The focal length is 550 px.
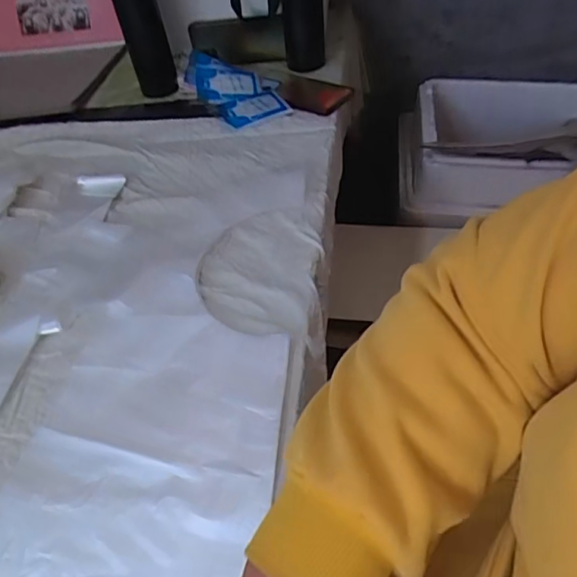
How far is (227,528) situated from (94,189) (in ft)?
1.520

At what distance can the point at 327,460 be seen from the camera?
292mm

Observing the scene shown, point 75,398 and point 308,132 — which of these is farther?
point 308,132

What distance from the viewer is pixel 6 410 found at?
0.479m

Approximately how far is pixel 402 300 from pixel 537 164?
2.169 ft

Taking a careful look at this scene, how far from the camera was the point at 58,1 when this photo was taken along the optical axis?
97.7 centimetres

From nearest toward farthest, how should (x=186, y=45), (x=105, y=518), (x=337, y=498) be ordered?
1. (x=337, y=498)
2. (x=105, y=518)
3. (x=186, y=45)

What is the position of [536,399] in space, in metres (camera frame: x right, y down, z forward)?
(0.134, 0.060, 0.297)

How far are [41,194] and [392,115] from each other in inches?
29.06

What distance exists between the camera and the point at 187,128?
2.498ft

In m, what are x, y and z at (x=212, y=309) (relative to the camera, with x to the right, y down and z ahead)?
(-0.073, 0.020, 0.534)

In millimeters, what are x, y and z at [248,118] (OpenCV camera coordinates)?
(-54, -230, 743)

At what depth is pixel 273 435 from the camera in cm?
42.3

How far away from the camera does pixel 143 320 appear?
1.700 feet

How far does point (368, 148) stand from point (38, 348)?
0.742 meters

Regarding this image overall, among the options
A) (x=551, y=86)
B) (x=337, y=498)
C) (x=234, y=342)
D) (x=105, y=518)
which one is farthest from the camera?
(x=551, y=86)

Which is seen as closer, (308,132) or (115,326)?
(115,326)

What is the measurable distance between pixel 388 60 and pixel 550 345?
871mm

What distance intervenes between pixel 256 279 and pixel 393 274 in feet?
1.509

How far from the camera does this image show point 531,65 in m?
0.994

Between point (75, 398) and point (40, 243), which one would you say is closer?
point (75, 398)

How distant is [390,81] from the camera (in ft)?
3.501

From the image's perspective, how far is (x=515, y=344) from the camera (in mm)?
284
